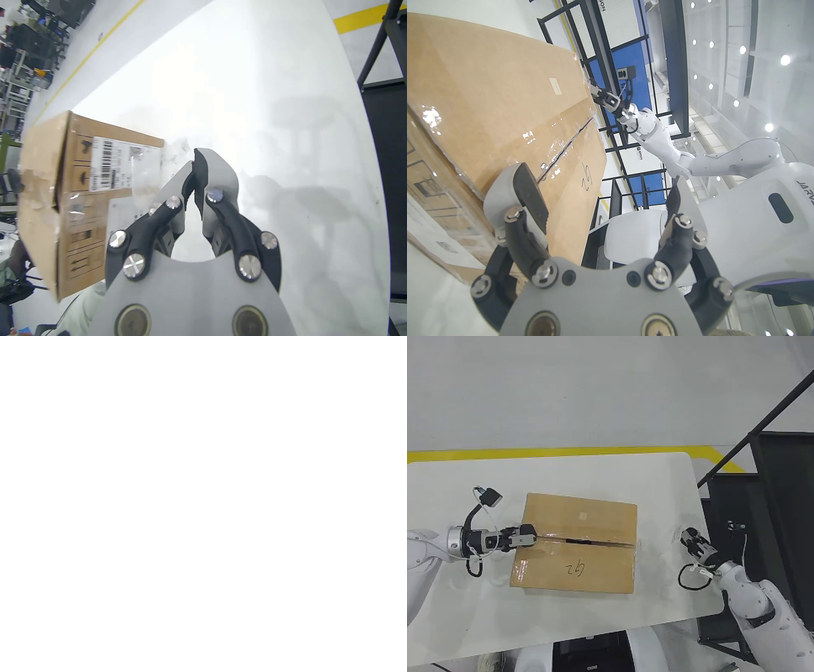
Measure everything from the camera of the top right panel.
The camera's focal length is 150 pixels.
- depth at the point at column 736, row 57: 3.95m
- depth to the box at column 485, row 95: 0.10m
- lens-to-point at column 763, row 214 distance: 0.30m
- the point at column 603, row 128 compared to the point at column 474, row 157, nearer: the point at column 474, row 157
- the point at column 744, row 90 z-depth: 4.09m
